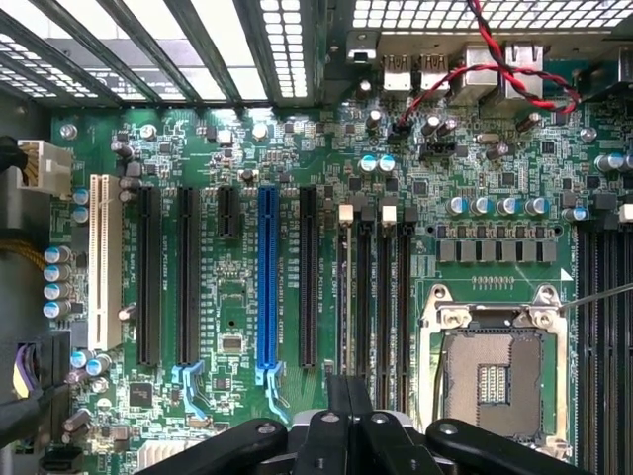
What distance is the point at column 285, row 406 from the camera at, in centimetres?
20.1 centimetres from the camera.
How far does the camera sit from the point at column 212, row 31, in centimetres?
Around 13.5 centimetres.
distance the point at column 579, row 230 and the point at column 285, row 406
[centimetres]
About 17.7 centimetres.
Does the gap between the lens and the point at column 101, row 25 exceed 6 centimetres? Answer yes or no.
yes
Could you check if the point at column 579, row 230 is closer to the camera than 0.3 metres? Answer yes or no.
yes
